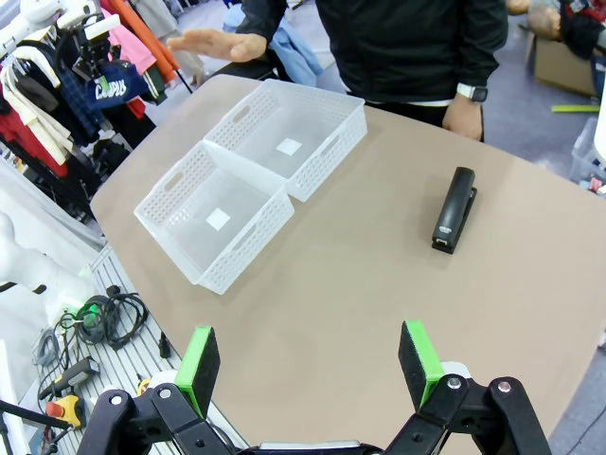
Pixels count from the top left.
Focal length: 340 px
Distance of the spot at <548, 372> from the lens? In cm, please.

32 cm

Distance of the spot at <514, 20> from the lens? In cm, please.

213 cm

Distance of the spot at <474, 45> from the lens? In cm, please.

50 cm

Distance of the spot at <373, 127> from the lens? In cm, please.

64 cm

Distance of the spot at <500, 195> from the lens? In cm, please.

47 cm

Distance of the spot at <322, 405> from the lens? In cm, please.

41 cm

